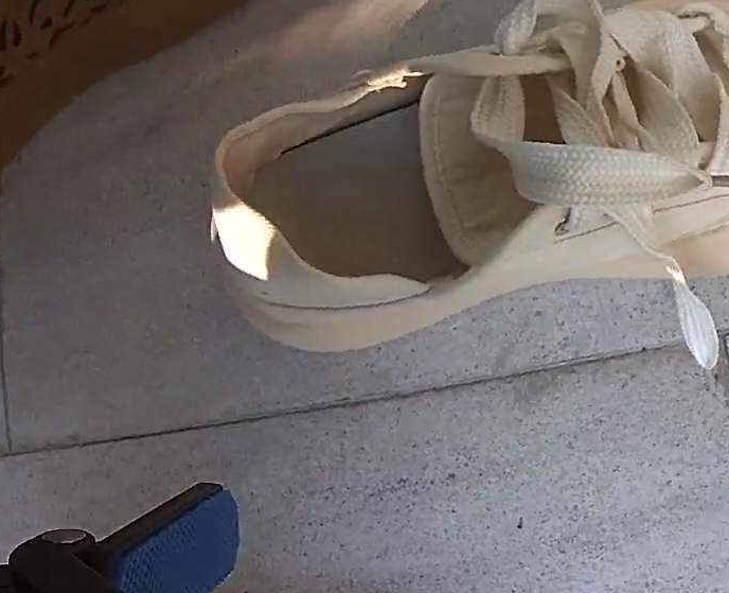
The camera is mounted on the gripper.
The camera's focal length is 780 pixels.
please estimate depth for point (459, 454)
~29.4 centimetres
Between point (132, 298) and point (459, 454), how far is it?
~15.5 centimetres
Point (105, 307) is how far from the camera?
~34.0 centimetres
Do you think point (355, 60) or point (474, 187) is closer to the camera?
Point (474, 187)
Please report the distance between the lens and point (132, 298).
~33.7 centimetres
What's the range from the camera to point (616, 343)?
~28.7 centimetres
